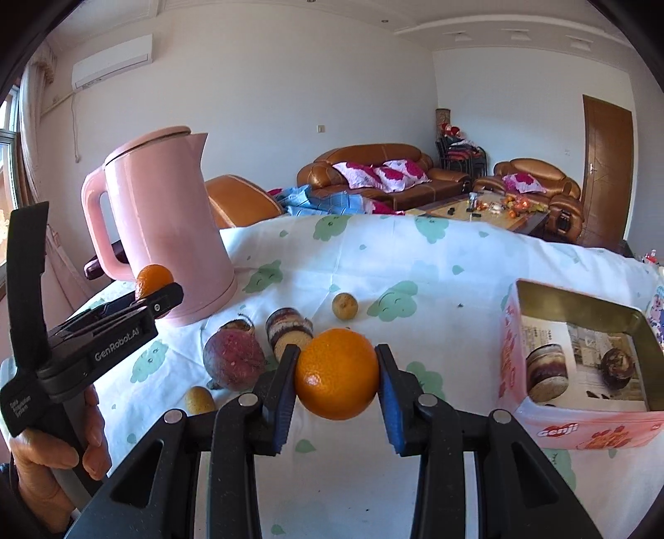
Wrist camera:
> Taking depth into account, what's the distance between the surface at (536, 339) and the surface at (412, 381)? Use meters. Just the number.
0.20
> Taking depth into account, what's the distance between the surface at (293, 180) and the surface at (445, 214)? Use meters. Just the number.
1.70
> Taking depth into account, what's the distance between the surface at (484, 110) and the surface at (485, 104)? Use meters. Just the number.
0.10
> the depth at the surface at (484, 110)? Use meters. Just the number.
2.85
